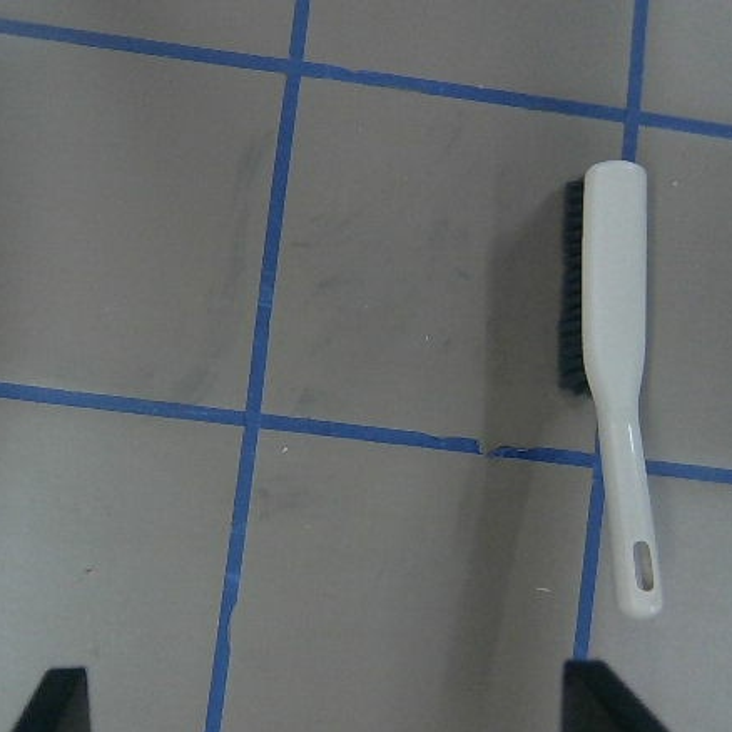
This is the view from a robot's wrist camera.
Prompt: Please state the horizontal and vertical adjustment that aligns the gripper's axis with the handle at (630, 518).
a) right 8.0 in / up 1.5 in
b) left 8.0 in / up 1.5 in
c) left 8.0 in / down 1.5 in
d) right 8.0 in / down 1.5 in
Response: d)

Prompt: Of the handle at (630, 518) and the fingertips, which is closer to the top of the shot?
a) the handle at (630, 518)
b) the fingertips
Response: a)

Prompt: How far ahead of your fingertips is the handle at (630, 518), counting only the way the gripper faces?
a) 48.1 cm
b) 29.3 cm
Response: b)

